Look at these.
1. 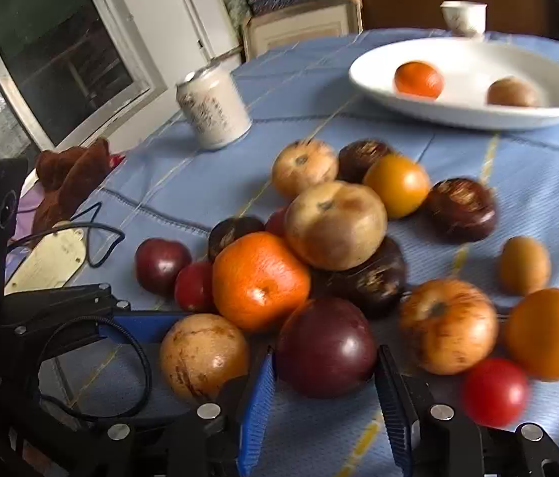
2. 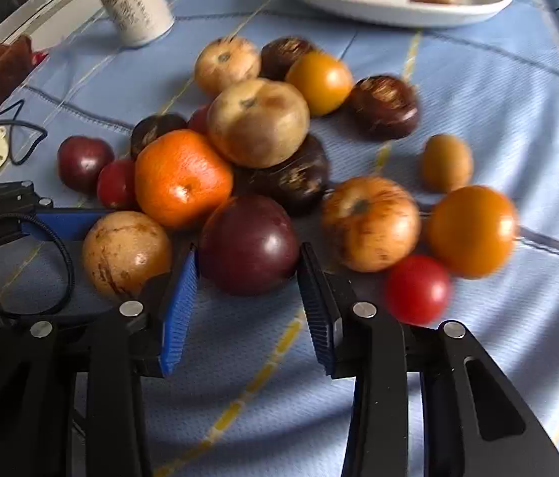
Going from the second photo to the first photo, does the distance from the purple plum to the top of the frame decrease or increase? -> increase
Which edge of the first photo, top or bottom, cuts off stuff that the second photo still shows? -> bottom
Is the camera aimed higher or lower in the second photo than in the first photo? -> lower
